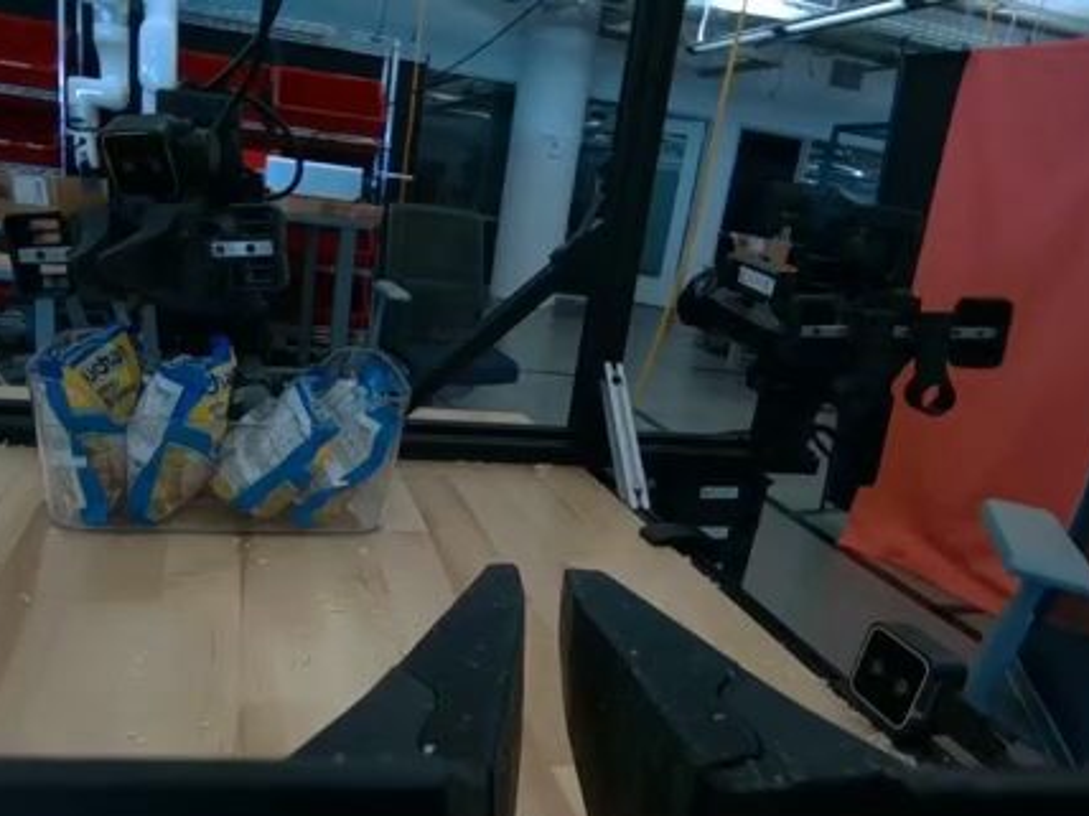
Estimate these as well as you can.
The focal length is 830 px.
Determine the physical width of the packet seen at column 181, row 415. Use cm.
5.8 cm
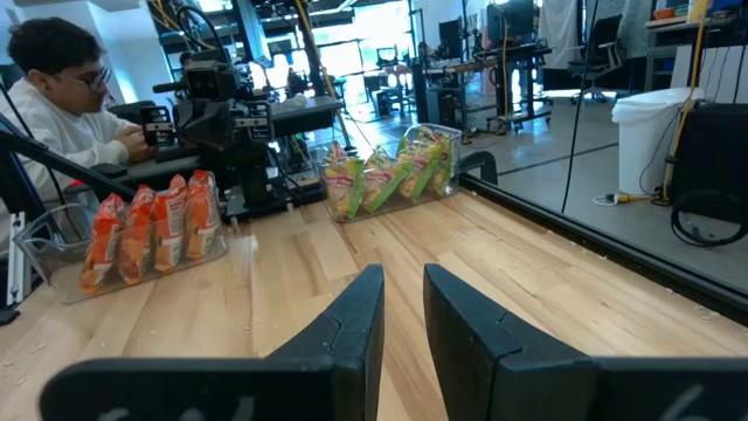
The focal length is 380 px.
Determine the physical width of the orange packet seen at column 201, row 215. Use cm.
4.5 cm
